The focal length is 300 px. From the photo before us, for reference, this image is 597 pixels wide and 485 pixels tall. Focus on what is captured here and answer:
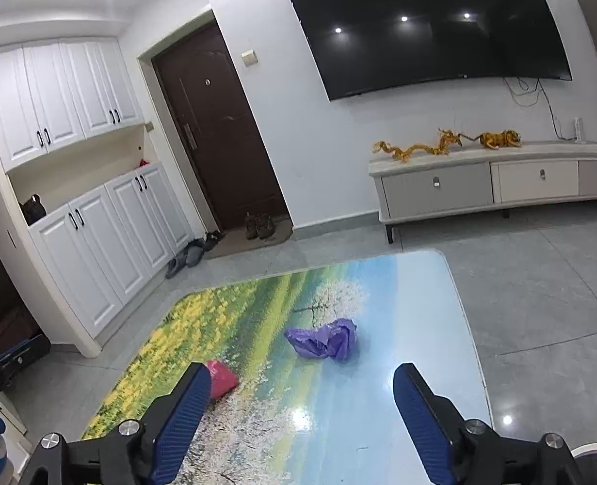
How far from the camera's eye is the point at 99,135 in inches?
73.75

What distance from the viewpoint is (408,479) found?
0.178 metres

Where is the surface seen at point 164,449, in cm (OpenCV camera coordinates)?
(-3.8, 5.6, 6.2)

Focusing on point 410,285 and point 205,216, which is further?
point 205,216

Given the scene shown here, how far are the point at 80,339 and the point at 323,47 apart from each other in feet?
7.438

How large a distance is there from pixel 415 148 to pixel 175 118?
215.7 cm

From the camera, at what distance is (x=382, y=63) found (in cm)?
138.8

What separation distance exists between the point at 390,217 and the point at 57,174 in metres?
2.302

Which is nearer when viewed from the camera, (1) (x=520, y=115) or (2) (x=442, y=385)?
(2) (x=442, y=385)

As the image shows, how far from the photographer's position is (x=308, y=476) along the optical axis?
21.2 centimetres

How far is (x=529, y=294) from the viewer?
0.885 meters

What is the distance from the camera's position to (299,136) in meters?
1.770

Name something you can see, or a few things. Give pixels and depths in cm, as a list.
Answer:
- pink wrapper [222,379]: 33.9 cm
- purple bag [324,339]: 32.8 cm
- tabletop [409,292]: 41.7 cm

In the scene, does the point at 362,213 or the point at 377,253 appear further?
the point at 362,213

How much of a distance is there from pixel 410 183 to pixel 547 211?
95.5cm

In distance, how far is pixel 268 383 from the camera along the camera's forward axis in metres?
0.343

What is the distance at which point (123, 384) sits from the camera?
16.98 inches

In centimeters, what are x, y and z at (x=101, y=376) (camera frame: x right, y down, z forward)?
(-113.5, 71.1, 129.9)
